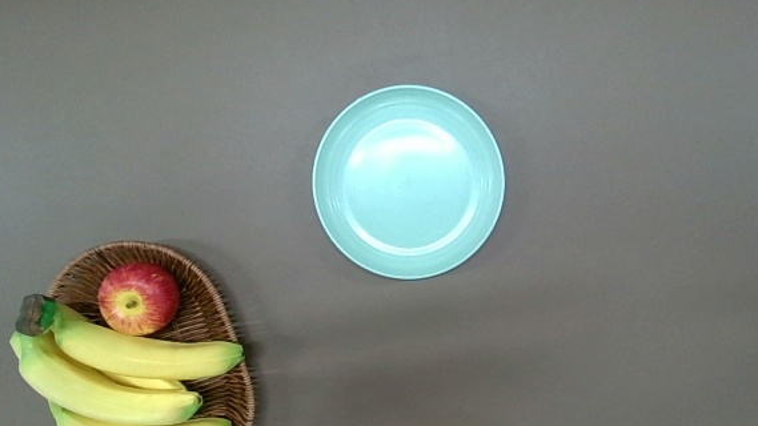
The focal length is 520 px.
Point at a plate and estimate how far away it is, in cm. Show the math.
Position in the image: (408, 183)
Endpoints: (408, 85), (408, 278)
Size in the image = 278 - 85 = 193 px
Actual size ~ 19.8 cm
Distance from the camera = focal length * actual size / size in the image = 520 * 19.8 / 193 = 53.3 cm
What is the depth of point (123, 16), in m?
0.535
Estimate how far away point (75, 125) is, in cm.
55.2
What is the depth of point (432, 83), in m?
0.539
